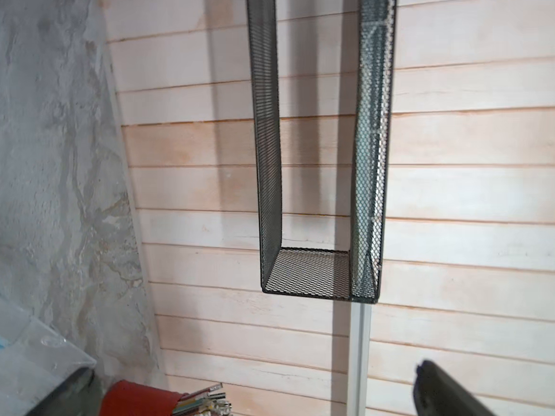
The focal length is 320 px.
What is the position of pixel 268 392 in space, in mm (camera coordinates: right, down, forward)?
(-21, 342, 647)

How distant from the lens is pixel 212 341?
0.63m

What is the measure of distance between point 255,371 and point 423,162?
1.541 ft

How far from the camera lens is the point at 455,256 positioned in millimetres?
490

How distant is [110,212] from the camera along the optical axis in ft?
1.54

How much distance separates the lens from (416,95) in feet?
1.41

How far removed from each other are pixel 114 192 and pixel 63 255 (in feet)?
0.39

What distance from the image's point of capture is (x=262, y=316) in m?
0.59

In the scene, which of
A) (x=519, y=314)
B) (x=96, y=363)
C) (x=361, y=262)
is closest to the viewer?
(x=361, y=262)

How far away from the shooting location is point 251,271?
564mm

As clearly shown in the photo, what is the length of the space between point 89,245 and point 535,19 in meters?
0.62

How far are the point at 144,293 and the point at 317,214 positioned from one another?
33.4 centimetres

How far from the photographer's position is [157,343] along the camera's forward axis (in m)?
0.65

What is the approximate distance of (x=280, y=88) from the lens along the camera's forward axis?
45.3cm

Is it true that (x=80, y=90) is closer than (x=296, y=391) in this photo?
Yes

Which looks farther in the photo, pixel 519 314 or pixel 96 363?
pixel 519 314

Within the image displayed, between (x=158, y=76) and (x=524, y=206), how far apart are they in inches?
21.52

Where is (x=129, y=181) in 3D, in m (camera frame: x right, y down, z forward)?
(-0.262, -0.044, 0.543)

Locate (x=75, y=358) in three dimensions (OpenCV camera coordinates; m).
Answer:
(-0.275, 0.190, 0.420)

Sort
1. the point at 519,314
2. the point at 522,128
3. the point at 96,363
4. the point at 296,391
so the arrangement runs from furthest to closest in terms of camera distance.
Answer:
the point at 296,391, the point at 519,314, the point at 96,363, the point at 522,128

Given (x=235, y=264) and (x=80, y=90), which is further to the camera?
(x=235, y=264)

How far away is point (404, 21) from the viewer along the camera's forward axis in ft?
1.33

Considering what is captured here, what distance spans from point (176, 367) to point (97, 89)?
0.53 meters
